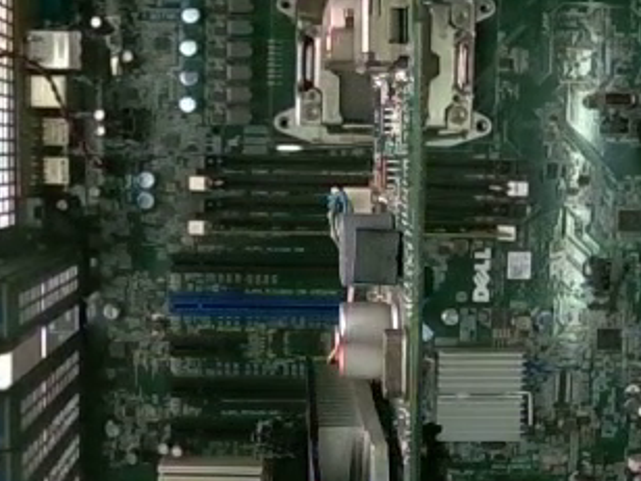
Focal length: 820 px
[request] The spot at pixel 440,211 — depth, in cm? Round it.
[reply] 39 centimeters.
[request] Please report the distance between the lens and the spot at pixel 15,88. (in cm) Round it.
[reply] 35 centimeters.
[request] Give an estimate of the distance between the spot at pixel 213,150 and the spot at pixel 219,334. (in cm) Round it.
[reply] 9 centimeters.
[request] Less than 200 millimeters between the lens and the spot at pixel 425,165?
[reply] No.
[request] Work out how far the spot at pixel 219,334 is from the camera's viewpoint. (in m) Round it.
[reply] 0.40 meters.
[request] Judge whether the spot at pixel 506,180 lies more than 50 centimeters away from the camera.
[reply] No.
